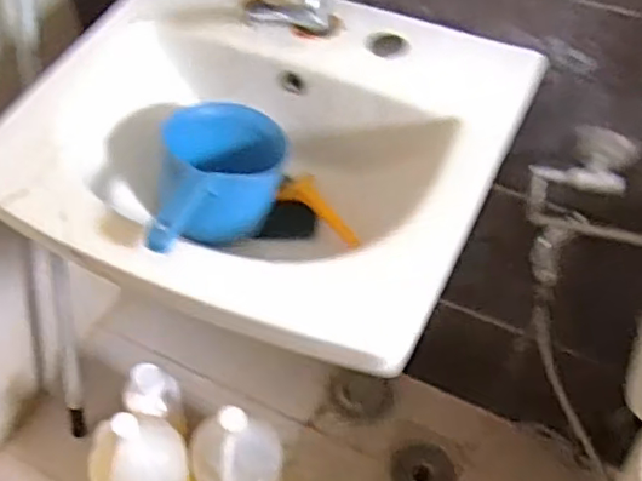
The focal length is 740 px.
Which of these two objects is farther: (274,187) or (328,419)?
(328,419)

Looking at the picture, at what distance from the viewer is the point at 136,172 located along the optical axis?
84.5 centimetres

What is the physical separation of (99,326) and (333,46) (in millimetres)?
877

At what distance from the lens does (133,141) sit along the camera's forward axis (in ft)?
2.767

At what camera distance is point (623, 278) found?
1.054m

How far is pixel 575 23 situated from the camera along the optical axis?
788mm

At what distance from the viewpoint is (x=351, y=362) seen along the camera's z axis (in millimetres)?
660

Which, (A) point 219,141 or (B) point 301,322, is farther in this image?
(A) point 219,141

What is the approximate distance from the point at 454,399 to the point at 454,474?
0.134 meters

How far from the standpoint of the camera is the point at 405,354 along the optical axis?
0.654m

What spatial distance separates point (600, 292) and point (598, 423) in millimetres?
209

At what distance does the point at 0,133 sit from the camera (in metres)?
0.778

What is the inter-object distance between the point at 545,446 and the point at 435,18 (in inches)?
33.68

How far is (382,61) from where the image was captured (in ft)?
2.717

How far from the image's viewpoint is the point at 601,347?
1116 mm

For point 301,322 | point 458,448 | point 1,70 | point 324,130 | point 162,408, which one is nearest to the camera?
point 301,322

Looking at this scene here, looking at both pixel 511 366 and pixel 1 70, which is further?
pixel 511 366

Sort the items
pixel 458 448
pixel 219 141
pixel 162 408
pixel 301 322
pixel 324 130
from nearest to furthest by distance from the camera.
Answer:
pixel 301 322
pixel 219 141
pixel 324 130
pixel 162 408
pixel 458 448

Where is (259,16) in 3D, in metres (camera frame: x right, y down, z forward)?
(-0.066, -0.240, 0.784)

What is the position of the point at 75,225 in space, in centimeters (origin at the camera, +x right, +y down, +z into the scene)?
(-23.4, -1.4, 69.3)

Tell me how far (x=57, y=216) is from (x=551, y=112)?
60.3 cm

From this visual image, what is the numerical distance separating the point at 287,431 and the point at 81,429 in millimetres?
402

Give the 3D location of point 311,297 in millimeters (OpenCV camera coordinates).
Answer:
(-9, 52, 678)
